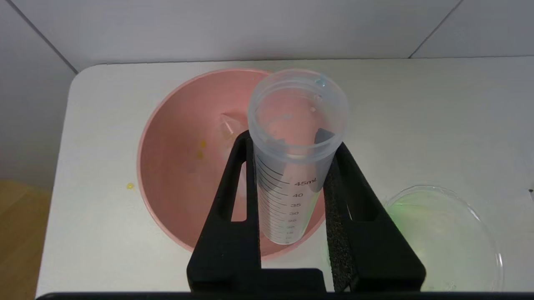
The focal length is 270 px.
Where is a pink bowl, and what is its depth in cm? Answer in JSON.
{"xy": [180, 159], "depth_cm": 24.5}
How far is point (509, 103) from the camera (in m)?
0.34
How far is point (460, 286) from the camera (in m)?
0.26
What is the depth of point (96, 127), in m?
0.28
